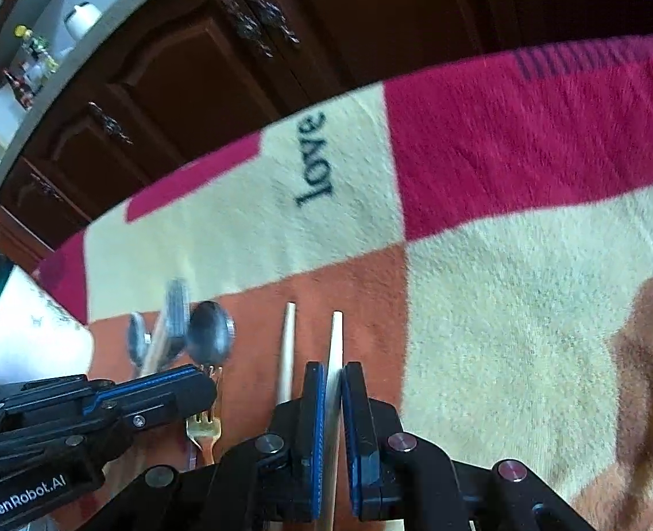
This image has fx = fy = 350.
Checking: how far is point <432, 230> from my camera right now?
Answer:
Estimated at 167 millimetres.
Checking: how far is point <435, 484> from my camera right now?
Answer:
Estimated at 60 millimetres.
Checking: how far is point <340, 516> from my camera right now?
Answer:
Estimated at 118 millimetres.
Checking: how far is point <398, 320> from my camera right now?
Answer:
Estimated at 162 millimetres.
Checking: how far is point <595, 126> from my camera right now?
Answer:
Estimated at 132 millimetres.
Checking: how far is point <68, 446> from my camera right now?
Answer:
Estimated at 81 millimetres.
